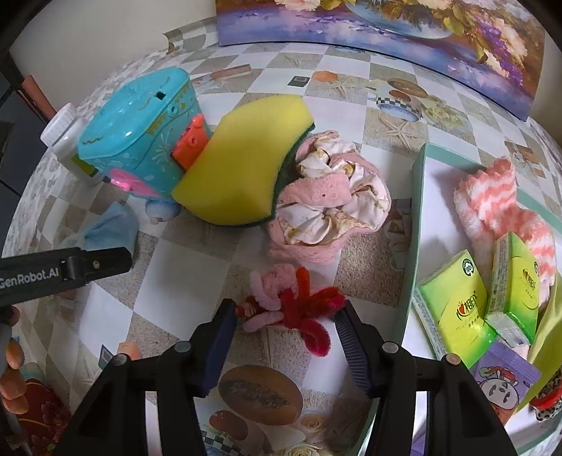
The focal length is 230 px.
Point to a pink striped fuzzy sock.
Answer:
(500,206)

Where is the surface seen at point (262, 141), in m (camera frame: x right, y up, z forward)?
(-0.011, 0.052, 0.128)

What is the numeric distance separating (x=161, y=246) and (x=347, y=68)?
295 mm

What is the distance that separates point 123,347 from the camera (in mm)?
126

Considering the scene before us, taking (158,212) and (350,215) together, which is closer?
(350,215)

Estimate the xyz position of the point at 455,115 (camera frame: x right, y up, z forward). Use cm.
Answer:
(20.8, 14.2, 18.5)

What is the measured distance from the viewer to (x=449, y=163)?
13.5 centimetres

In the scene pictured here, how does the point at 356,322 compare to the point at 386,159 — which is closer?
the point at 356,322

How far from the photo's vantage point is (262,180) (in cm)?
12.0

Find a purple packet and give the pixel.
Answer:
(503, 382)

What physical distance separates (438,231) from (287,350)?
5.16 inches

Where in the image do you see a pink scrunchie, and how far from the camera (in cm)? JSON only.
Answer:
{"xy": [327, 195], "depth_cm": 12.7}

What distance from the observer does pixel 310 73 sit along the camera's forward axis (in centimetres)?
22.9

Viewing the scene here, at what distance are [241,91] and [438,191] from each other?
0.23 metres

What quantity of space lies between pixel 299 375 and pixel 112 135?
0.586 ft

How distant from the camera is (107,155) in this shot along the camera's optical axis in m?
0.10

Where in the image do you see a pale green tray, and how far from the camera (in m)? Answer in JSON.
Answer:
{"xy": [415, 220], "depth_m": 0.118}

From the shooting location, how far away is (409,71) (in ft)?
0.74

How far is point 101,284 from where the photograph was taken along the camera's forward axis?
0.15 metres

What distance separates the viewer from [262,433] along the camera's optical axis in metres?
0.10

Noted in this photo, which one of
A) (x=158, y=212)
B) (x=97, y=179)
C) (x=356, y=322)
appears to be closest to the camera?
(x=356, y=322)
